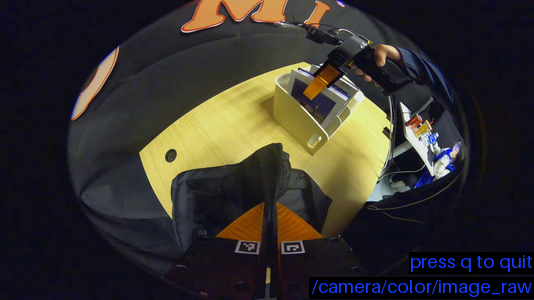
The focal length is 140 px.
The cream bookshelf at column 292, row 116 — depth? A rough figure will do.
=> 40 cm
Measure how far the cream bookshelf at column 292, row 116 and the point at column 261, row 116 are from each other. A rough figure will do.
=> 15 cm
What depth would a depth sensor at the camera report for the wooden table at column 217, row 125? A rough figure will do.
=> 48 cm
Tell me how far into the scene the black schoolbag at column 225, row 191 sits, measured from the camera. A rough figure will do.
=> 33 cm
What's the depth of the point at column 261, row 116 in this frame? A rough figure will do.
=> 51 cm
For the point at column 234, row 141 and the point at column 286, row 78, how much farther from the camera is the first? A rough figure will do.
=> 9 cm
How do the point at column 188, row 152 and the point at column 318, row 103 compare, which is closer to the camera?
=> the point at column 318, row 103
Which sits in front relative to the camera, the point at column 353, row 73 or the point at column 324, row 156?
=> the point at column 324, row 156
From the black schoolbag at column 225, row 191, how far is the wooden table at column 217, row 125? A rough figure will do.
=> 30 cm
